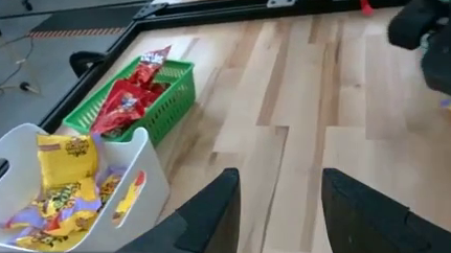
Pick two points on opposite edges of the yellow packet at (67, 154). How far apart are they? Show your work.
True span ≈ 5.3 cm
Edge pixels: (66, 136), (70, 183)
Apparent span = √((70 - 66)² + (183 - 136)²) = 47 px
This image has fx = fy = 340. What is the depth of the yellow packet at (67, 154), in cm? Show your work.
Distance = focal length · true span / apparent span = 340 · 5.3 / 47 = 38.3 cm
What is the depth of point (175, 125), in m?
0.461
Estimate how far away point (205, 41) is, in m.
0.620
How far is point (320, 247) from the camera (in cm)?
29.4
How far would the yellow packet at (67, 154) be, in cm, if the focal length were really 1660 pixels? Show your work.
Distance = focal length · true span / apparent span = 1660 · 5.3 / 47 = 187.2 cm
